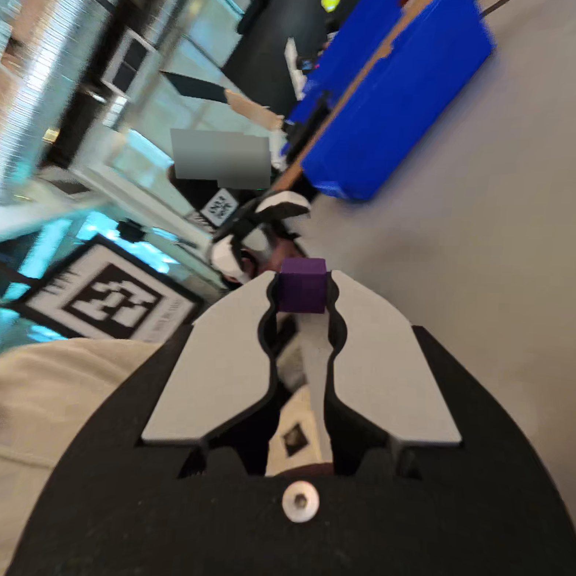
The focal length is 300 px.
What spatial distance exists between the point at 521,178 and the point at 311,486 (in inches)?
10.86

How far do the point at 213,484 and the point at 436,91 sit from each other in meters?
0.532

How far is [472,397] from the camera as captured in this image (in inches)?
2.68

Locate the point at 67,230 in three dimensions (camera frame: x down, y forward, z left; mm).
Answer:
(-777, 4307, 3001)

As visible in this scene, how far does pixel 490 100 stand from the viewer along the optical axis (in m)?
0.338

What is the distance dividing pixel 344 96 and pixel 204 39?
4868 mm

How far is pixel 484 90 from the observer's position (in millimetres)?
364

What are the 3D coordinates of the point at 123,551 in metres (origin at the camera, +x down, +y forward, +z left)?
(0.039, 0.044, 0.024)

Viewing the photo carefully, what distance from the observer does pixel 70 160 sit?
171.36 inches

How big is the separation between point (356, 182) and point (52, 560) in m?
0.469

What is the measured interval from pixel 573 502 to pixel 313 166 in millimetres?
614

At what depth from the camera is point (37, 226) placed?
3423mm

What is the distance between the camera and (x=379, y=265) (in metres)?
0.321

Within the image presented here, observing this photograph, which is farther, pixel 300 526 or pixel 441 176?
pixel 441 176

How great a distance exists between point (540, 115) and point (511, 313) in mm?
204

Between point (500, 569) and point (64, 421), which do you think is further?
point (64, 421)

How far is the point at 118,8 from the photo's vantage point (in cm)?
363.6

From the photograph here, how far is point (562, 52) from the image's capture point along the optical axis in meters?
0.275

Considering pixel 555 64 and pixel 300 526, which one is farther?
pixel 555 64

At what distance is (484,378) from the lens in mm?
156

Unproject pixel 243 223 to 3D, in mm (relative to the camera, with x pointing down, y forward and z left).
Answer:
(-70, 335, 48)
